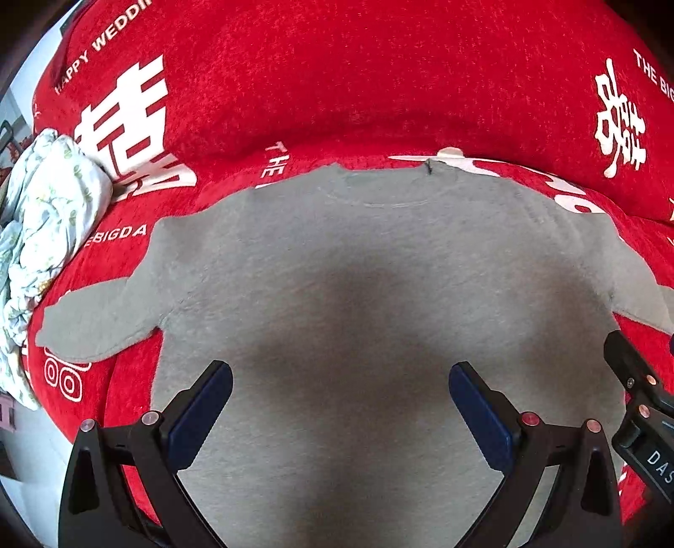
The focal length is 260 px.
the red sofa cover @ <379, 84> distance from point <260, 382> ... 32.7 cm
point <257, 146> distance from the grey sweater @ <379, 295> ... 30.2 cm
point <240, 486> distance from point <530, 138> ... 48.2 cm
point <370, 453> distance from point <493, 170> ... 36.5 cm
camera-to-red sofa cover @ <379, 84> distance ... 23.2 cm
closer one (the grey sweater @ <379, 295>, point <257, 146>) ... The grey sweater @ <379, 295>
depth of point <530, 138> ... 23.9 cm
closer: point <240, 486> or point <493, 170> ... Point <240, 486>
